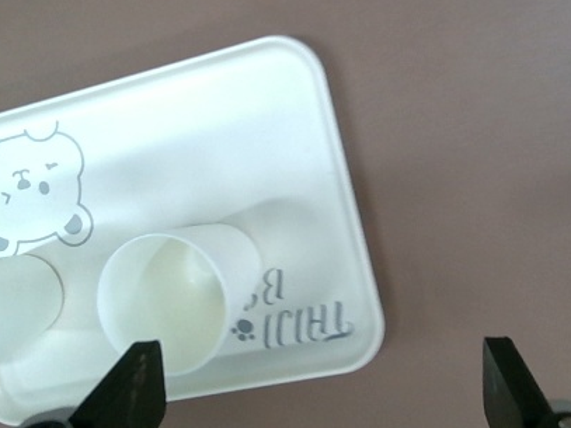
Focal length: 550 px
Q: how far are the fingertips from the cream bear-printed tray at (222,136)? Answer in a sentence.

The separation between the fingertips and the cream bear-printed tray measures 224 millimetres.

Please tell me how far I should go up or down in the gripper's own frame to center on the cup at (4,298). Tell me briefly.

The gripper should go 49 millimetres down.

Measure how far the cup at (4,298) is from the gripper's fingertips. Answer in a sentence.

Measured at the fingertips, my distance to the cup at (4,298) is 263 millimetres.

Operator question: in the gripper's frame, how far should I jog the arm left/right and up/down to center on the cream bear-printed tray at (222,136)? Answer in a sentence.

Move the gripper 78 millimetres to the left and 45 millimetres up.

